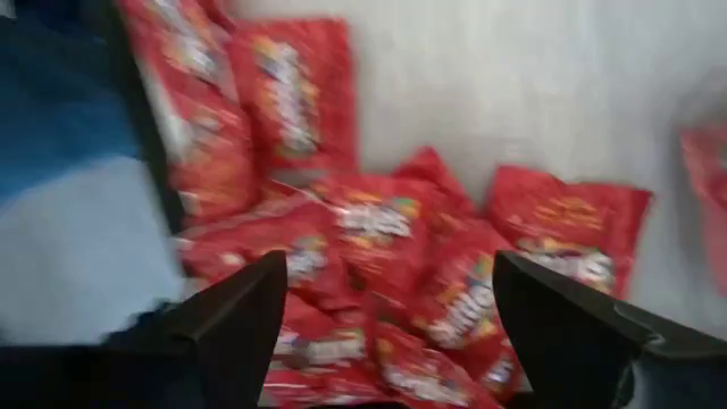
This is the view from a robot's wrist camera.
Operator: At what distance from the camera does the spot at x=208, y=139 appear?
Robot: 20.9 centimetres
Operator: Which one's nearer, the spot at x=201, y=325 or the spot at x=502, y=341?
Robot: The spot at x=201, y=325
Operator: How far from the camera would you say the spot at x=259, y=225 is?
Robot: 21.0 centimetres
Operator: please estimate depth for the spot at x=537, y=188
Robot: 19.8 centimetres
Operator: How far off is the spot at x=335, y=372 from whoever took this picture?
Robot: 22.0 centimetres
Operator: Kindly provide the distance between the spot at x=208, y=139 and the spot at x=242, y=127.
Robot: 2.2 centimetres
